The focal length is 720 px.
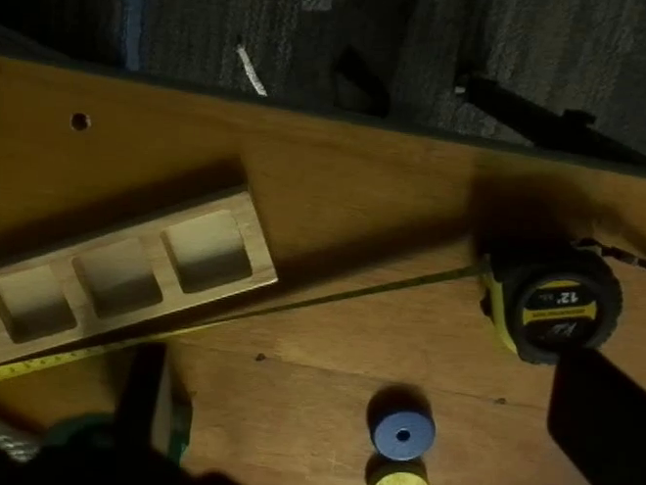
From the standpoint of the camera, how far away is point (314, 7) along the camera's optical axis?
1.189m

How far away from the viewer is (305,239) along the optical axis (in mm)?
383

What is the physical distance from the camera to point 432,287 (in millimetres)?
400

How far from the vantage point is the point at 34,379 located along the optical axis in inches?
15.86

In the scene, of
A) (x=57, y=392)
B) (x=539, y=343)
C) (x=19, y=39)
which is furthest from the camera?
(x=19, y=39)

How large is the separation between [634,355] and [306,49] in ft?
2.946

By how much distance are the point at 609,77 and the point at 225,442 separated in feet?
3.529

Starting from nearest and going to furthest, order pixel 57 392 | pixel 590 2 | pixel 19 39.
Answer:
pixel 57 392, pixel 19 39, pixel 590 2

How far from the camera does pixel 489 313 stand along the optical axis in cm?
38.8

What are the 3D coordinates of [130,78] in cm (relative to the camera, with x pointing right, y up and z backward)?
(-9.4, 8.0, -34.6)

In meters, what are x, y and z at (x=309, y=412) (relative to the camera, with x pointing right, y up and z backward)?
(-0.008, -0.101, -0.425)

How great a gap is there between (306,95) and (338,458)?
0.888 metres

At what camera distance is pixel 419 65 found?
4.071 ft

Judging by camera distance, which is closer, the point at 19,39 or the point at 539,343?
the point at 539,343

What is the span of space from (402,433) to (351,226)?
5.23 inches

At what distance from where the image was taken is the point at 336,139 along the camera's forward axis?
1.193ft

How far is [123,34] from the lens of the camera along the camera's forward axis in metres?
1.171

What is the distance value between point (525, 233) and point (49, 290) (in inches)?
10.07

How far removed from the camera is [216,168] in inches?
14.34

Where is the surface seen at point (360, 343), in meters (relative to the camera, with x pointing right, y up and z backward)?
(0.021, -0.057, -0.410)

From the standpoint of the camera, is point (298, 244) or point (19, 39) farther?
point (19, 39)

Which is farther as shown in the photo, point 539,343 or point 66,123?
point 539,343
